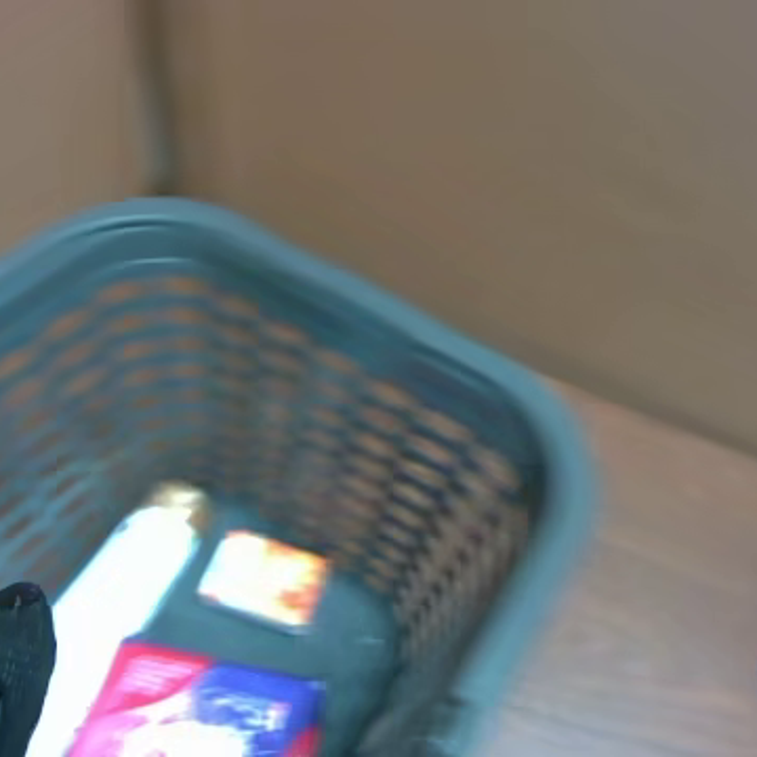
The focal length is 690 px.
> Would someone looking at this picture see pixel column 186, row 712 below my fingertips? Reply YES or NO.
YES.
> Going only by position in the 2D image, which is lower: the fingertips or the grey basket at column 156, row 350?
The fingertips.
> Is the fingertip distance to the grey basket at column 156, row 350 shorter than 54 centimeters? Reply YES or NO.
YES.
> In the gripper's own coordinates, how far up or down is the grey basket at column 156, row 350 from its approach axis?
9.1 centimeters down.
